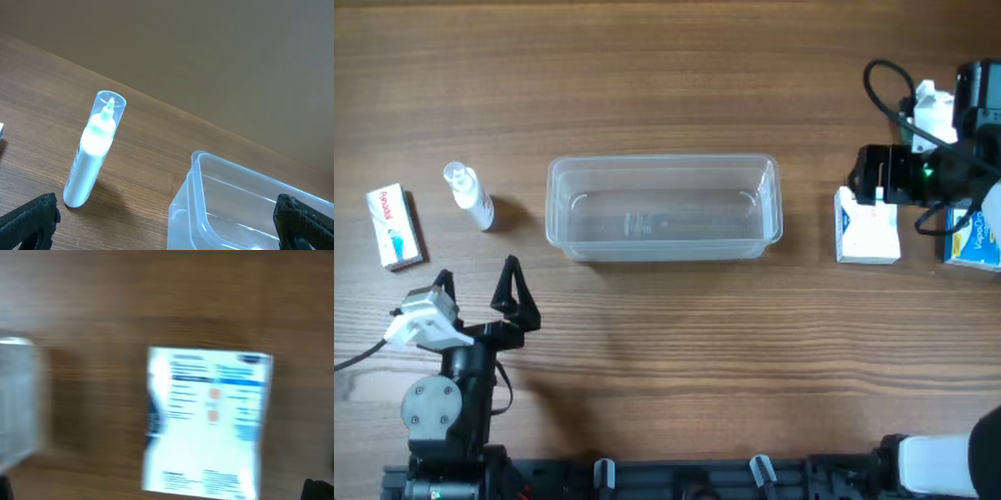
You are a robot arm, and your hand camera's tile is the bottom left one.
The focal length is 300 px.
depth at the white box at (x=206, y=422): 21.0 cm
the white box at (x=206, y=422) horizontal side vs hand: Right
